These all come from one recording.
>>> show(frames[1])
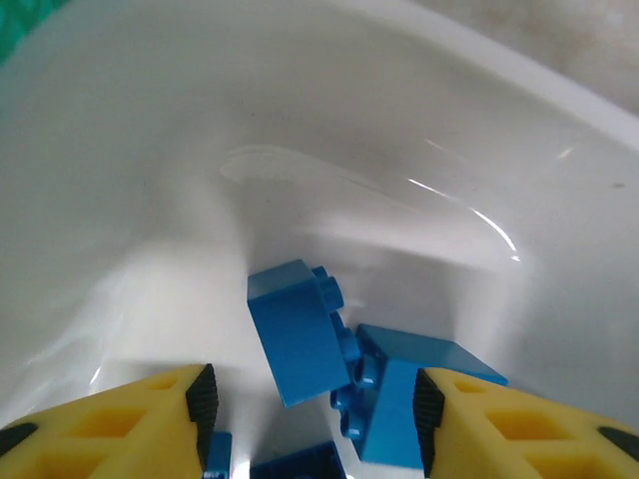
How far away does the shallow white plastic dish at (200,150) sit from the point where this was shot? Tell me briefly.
0.119 m from the camera.

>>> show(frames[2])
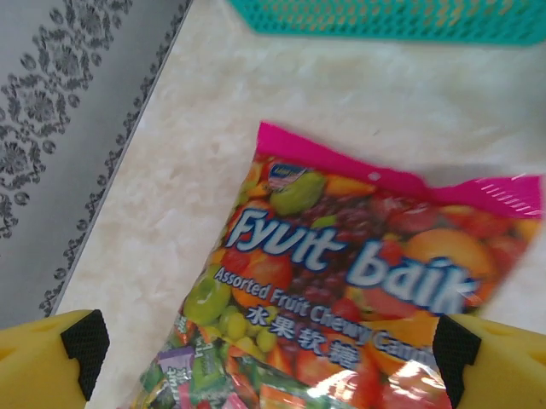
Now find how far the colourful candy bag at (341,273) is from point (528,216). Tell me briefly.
That's roughly 0.124 m.

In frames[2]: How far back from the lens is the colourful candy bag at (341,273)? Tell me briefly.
Close to 0.197 m.

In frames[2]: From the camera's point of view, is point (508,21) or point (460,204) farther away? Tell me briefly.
Probably point (508,21).

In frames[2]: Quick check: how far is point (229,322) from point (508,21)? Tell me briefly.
Looks like 0.309 m.

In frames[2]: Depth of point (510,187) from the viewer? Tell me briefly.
0.210 m or so.

